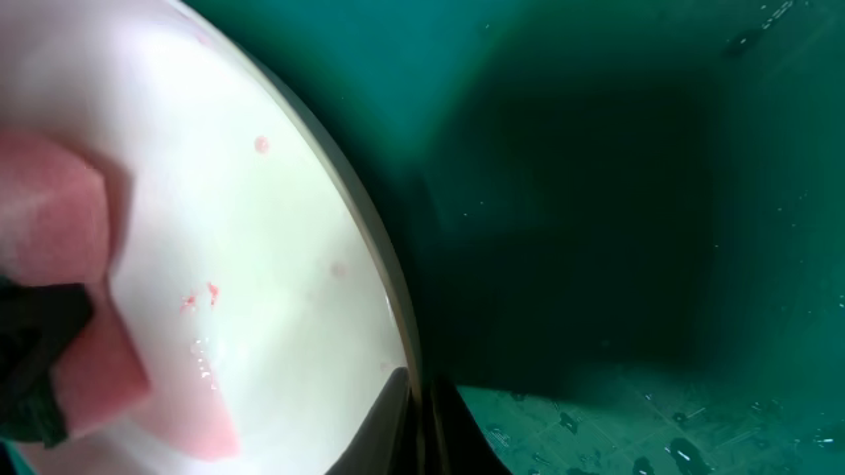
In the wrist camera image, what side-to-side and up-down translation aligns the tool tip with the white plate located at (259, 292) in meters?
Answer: left by 0.041, up by 0.013
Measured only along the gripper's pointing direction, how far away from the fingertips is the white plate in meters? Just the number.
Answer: 0.021
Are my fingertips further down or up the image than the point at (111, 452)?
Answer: up
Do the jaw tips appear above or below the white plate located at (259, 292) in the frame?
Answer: below
